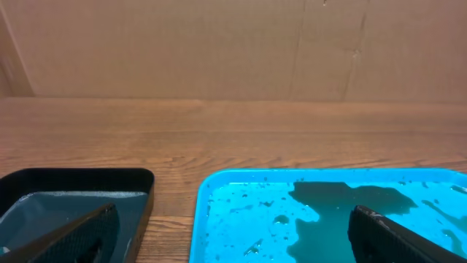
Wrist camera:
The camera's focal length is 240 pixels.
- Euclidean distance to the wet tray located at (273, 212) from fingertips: 220 millimeters
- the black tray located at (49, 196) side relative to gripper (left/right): left
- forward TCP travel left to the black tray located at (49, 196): 168 millimeters
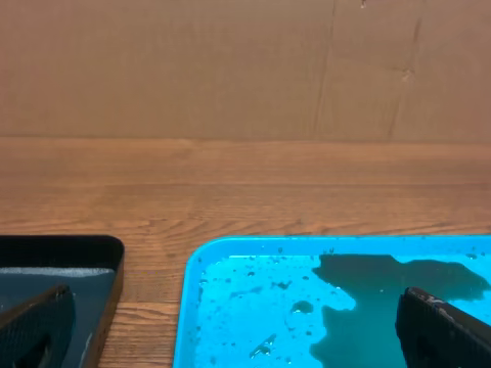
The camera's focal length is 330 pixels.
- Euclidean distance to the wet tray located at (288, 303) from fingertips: 216 millimeters
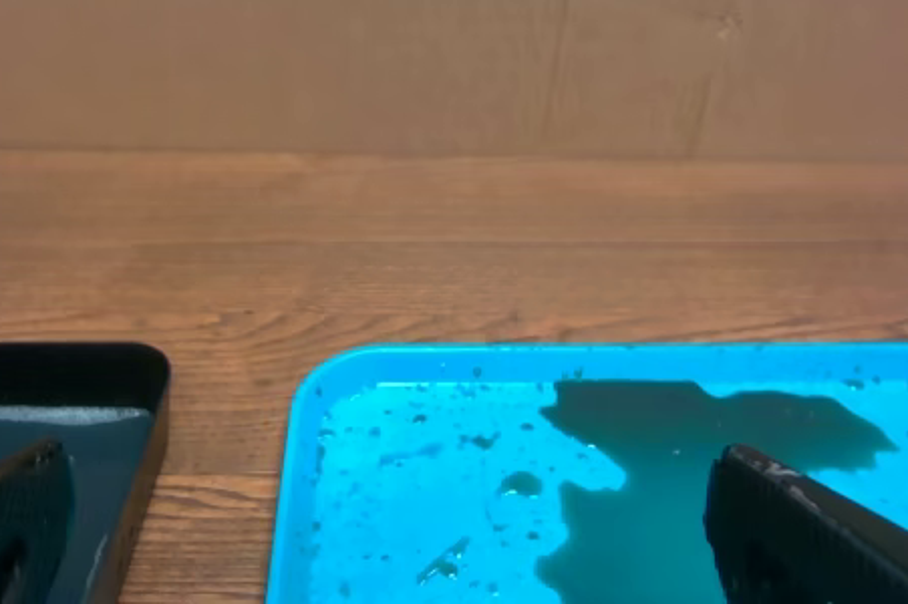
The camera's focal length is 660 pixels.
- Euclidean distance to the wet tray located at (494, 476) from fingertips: 216 millimeters
